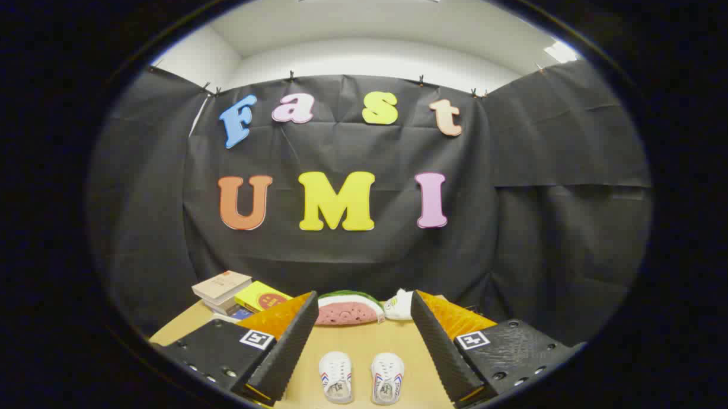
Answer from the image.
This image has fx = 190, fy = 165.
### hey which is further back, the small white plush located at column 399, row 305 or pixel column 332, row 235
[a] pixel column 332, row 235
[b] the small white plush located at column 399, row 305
[a]

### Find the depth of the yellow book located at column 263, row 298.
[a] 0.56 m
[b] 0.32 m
[a]

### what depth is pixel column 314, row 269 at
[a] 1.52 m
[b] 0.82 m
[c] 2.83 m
[b]

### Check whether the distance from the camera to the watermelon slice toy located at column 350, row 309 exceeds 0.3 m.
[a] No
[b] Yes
[b]

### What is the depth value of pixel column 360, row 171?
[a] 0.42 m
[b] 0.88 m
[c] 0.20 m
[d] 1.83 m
[b]

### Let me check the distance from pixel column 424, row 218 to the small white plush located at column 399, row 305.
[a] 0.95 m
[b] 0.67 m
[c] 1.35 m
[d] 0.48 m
[d]

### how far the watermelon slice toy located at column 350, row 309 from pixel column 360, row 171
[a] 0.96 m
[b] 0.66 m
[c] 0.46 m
[b]

